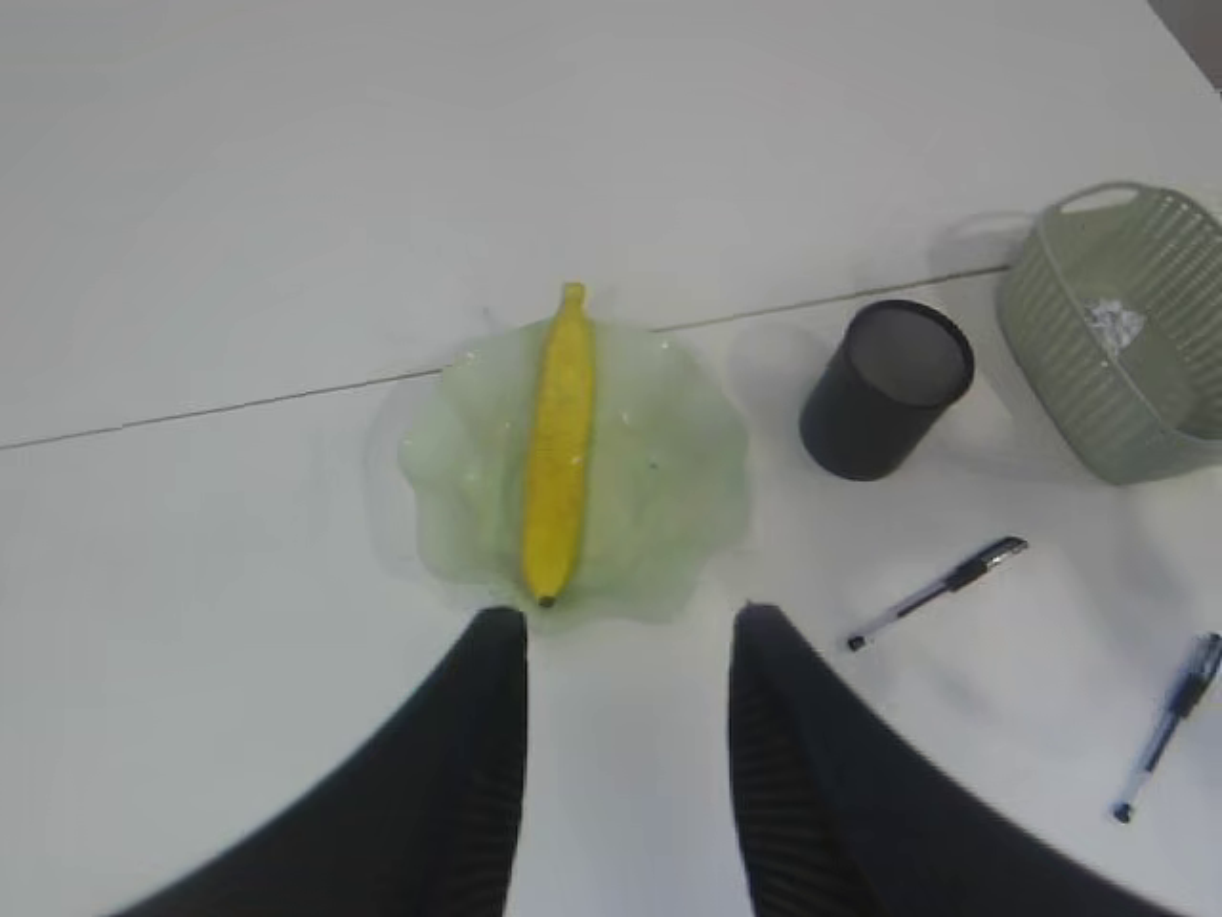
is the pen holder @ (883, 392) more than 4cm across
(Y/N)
Y
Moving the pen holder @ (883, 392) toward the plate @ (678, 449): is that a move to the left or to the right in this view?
left
